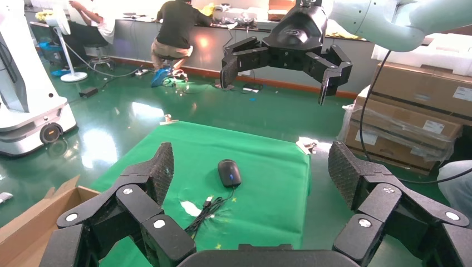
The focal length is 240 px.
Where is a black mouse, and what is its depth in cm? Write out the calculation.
Location: (229, 172)
Edges: (225, 159), (234, 188)
Size in the image = √((234 - 225)² + (188 - 159)²) = 30 px
Physical size ≈ 8.9 cm
Distance = focal length · physical size / size in the image = 240 · 8.9 / 30 = 71.2 cm
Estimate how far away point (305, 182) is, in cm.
72.0
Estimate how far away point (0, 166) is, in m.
1.79
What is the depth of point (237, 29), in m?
3.05
